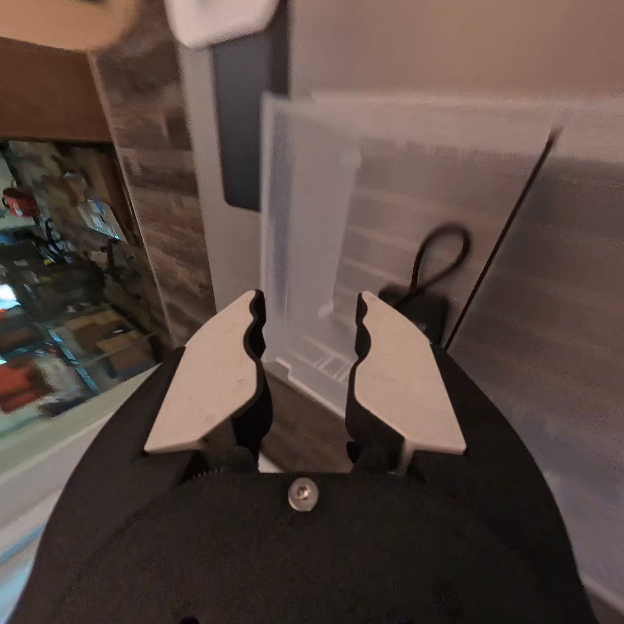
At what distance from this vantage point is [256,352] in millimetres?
96

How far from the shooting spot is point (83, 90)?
5.794 feet

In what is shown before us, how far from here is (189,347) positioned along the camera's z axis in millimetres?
91

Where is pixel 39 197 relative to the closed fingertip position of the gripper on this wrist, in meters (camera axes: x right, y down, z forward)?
(-4.367, -1.834, 4.057)

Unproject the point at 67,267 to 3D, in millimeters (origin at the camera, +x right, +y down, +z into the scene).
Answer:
(-2331, -426, 2495)

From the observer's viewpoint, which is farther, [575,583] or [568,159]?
[568,159]

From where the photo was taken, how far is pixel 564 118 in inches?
6.03

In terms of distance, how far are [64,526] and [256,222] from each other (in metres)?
0.333

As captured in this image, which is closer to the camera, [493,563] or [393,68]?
[493,563]

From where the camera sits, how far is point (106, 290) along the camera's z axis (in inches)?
140.94

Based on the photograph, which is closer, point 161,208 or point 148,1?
point 148,1

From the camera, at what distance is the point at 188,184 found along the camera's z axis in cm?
162.0

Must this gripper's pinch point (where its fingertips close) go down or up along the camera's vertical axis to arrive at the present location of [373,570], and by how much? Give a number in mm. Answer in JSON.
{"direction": "down", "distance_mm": 50}

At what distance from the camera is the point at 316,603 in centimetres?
3.8

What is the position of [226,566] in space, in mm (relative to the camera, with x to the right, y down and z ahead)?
(-14, 40, 41)

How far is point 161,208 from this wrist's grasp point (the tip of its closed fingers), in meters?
2.245

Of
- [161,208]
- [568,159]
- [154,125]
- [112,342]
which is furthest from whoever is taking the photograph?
[112,342]

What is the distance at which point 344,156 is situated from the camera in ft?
0.787

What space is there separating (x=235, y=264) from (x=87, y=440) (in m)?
2.972

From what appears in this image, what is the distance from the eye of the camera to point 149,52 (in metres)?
1.385

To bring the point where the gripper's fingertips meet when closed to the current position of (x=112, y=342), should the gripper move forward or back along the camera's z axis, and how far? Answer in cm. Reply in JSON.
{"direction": "forward", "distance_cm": 284.5}

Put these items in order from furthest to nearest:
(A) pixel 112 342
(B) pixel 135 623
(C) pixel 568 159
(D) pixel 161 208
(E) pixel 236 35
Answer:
(A) pixel 112 342 > (D) pixel 161 208 > (E) pixel 236 35 > (C) pixel 568 159 > (B) pixel 135 623

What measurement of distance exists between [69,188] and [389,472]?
3.486 meters

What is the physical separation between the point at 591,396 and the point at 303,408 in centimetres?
181.3

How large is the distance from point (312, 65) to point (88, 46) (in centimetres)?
16.2

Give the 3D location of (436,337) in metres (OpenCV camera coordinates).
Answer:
(0.113, 0.023, 0.237)

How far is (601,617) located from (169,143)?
253.5 centimetres
